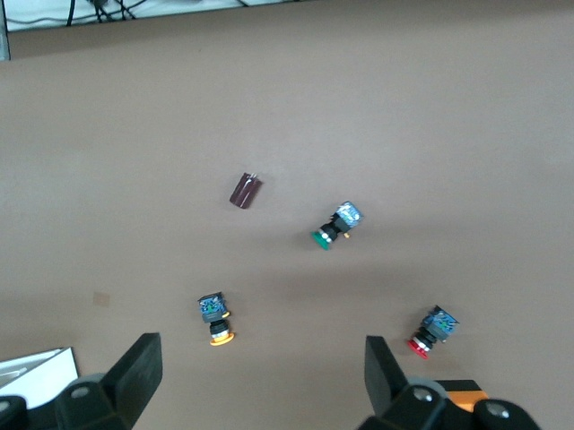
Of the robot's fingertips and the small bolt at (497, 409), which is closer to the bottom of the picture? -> the small bolt at (497, 409)
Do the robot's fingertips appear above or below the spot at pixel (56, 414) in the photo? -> above
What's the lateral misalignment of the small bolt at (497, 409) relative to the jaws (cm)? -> right by 6.8
